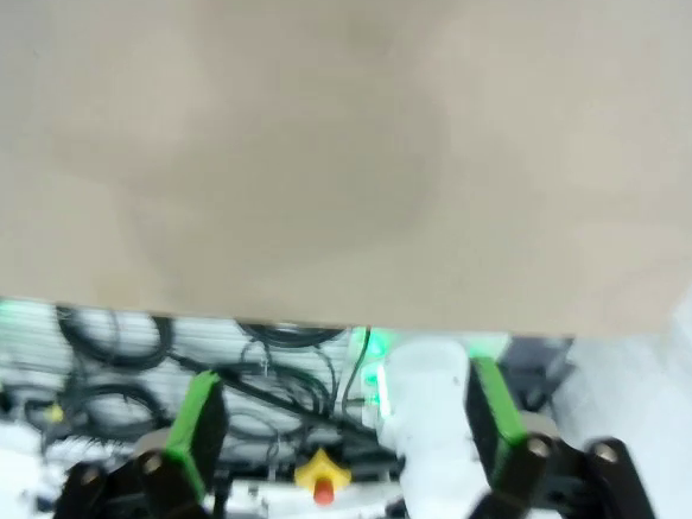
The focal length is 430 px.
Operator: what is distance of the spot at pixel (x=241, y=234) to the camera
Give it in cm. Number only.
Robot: 31
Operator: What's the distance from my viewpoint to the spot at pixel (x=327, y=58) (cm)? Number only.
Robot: 23
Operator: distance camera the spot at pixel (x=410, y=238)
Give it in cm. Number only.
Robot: 32
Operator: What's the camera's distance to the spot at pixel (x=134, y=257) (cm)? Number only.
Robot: 31
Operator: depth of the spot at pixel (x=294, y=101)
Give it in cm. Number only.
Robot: 25
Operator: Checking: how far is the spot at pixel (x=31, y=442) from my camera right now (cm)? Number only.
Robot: 70
